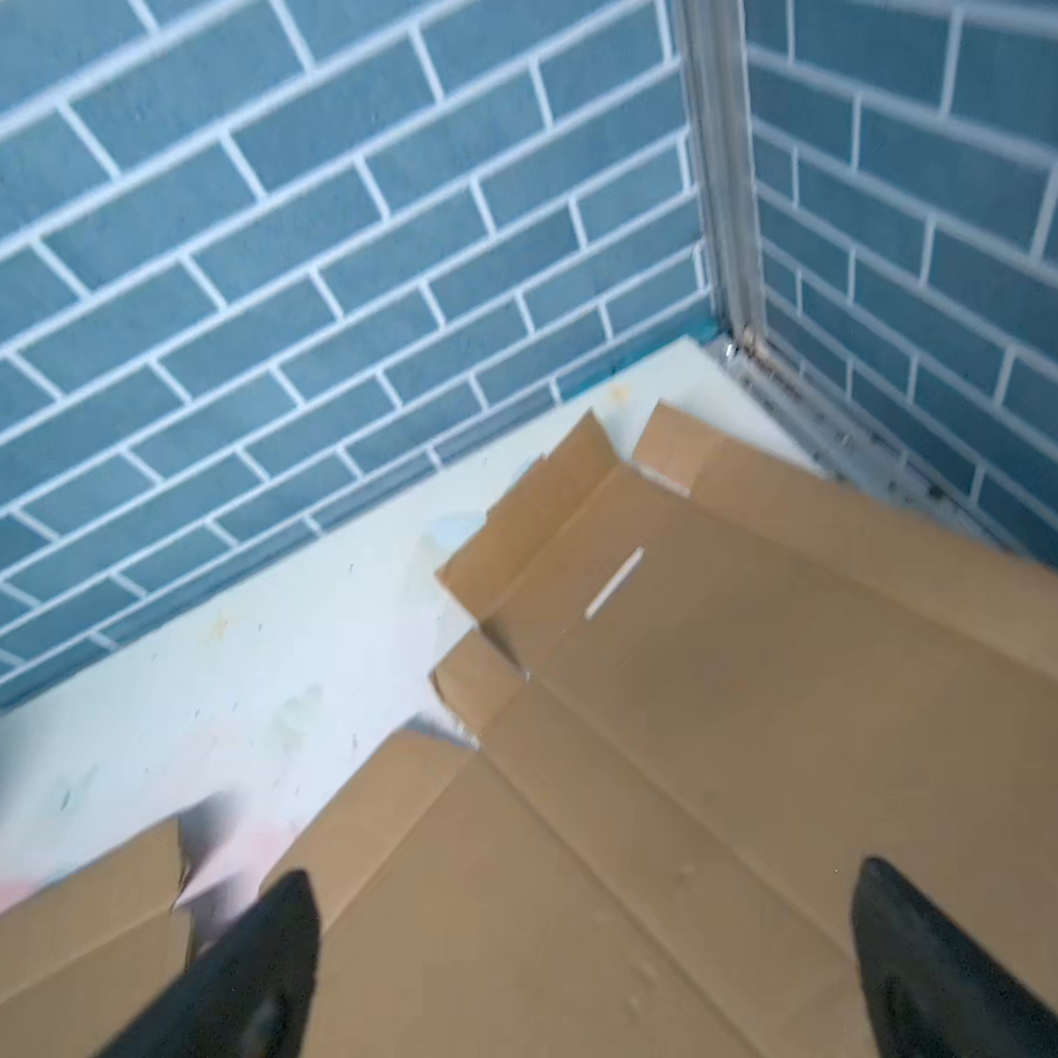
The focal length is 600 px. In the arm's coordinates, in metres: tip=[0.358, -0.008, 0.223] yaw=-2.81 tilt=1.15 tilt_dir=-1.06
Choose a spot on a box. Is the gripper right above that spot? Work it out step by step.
Box: pixel (759, 685)
Spot straight below the gripper: (758, 982)
Gap right in the image ≈ 0.024 m
Gap up in the image ≈ 0.127 m
Image right, in the arm's axes = (cos(yaw), sin(yaw)) = (cos(-2.81), sin(-2.81)) = (-0.946, -0.326)
Image up, in the arm's axes = (-sin(yaw), cos(yaw)) = (0.326, -0.946)
Move = gap right · image right + gap up · image up = 0.024 · (-0.946, -0.326) + 0.127 · (0.326, -0.946) = (0.019, -0.128) m
Target = tip + move = (0.358, -0.008) + (0.019, -0.128) = (0.377, -0.136) m
Length of the move = √(0.019² + (-0.128)²) = 0.129 m
Lined up (within 0.02 m)? 0.129 ≥ 0.02, so no
